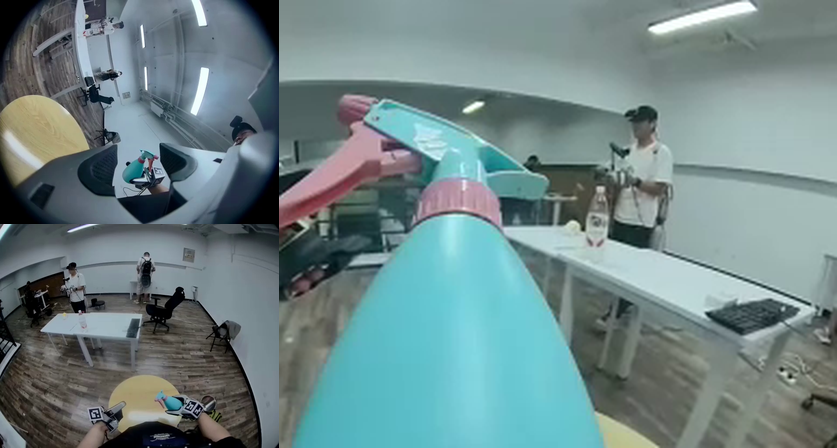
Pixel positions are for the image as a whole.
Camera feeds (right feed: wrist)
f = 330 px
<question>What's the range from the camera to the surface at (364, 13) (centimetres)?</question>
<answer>Maybe 312.7 centimetres.</answer>
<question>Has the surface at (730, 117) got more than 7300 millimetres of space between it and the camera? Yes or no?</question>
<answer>No</answer>
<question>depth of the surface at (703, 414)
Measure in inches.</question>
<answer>I'd estimate 39.2 inches.</answer>
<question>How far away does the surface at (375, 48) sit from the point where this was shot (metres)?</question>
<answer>Estimated at 3.302 metres.</answer>
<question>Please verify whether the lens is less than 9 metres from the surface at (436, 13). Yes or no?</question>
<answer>Yes</answer>
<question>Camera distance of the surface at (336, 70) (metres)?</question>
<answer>The depth is 3.097 metres.</answer>
